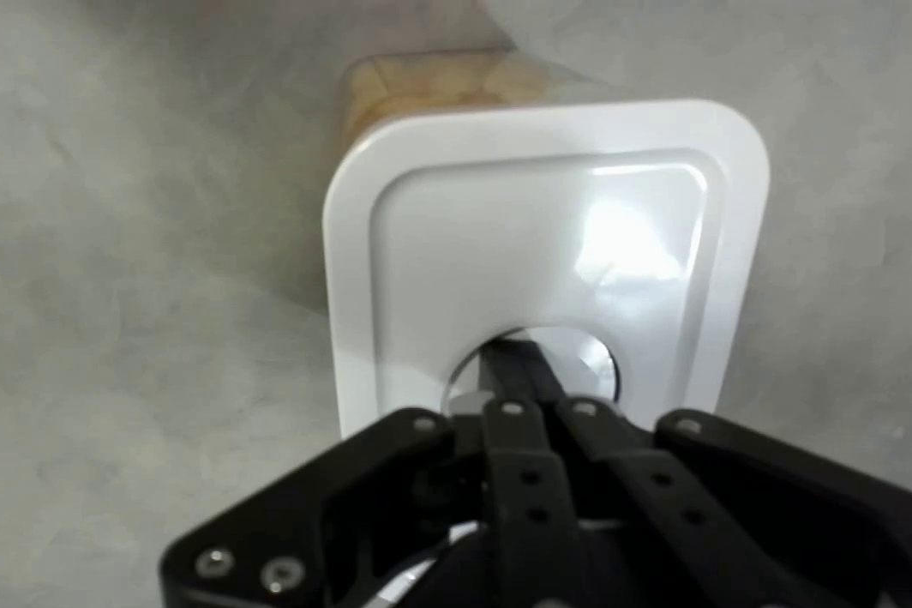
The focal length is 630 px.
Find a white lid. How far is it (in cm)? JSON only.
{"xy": [471, 249], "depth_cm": 15.3}
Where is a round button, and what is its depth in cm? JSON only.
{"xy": [573, 356], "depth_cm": 17.0}
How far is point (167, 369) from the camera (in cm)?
34.6
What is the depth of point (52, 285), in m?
0.315
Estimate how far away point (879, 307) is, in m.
0.371
